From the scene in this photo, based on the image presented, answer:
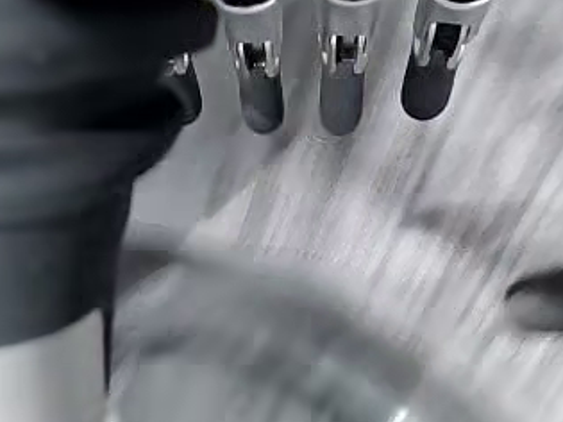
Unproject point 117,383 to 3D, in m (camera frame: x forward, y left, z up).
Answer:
(0.282, 0.085, -0.088)

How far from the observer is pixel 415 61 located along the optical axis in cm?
17.7

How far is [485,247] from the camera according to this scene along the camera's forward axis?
56.3 cm

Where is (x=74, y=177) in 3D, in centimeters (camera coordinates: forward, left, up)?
(5.7, 2.1, 0.3)

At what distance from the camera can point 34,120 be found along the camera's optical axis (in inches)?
2.09

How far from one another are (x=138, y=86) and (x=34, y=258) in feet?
0.069

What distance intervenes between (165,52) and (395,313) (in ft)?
1.845

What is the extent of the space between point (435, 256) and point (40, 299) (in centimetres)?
54.7

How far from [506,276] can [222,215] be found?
0.959 ft

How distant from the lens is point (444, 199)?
56.1cm

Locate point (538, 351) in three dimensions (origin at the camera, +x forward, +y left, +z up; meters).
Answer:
(0.569, -0.264, -0.145)

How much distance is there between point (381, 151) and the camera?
0.564m

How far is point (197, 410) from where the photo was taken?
306mm

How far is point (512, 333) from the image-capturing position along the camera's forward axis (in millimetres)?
572

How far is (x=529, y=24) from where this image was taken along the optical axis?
1.677ft

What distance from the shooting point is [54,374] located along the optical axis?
2.50 inches

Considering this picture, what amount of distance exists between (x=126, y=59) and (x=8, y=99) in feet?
0.039

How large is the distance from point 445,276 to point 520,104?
18.0cm
